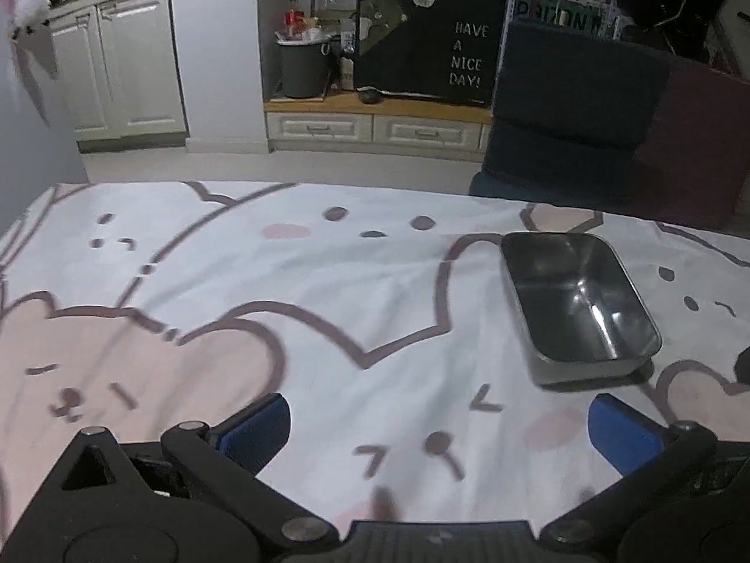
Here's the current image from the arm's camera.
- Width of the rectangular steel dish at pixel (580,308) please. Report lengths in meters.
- Approximately 0.096 meters.
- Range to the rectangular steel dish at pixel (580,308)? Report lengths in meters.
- Depth: 0.381 meters.
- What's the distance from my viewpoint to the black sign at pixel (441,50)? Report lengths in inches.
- 67.8 inches.
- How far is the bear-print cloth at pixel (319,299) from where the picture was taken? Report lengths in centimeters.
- Close to 35.9 centimeters.
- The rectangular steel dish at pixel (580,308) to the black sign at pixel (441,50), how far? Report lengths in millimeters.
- I'd say 1698 millimeters.
